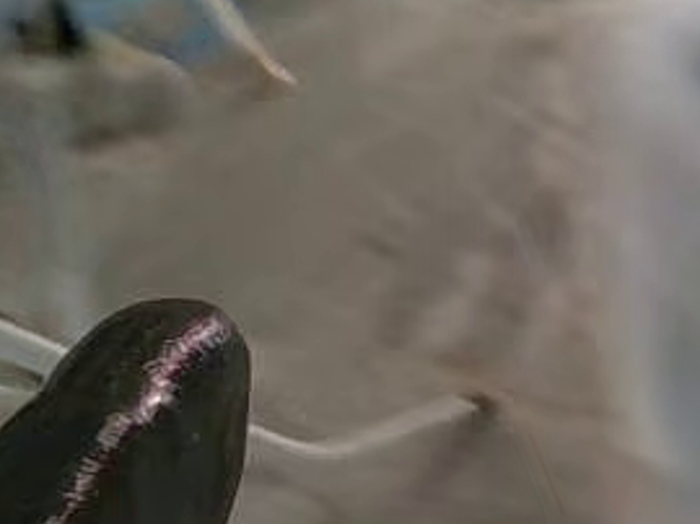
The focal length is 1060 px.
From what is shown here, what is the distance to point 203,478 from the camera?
0.290 ft

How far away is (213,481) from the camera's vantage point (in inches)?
3.64

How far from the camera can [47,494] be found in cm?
7.0

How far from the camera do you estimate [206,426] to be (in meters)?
0.089

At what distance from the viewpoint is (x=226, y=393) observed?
0.317 ft

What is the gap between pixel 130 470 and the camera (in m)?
0.075
